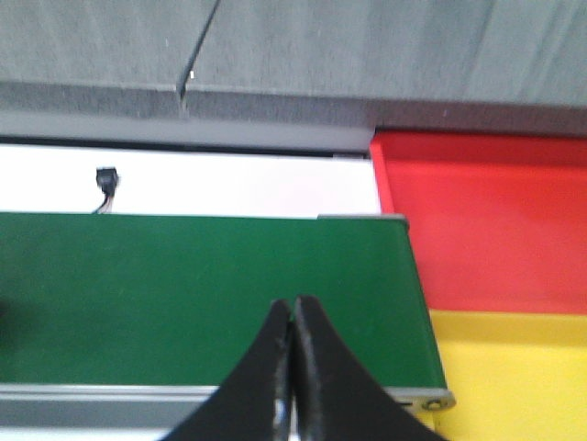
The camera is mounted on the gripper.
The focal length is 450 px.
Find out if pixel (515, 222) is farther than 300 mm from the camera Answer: Yep
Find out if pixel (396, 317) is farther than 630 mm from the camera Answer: Nope
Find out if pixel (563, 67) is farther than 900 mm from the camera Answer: Nope
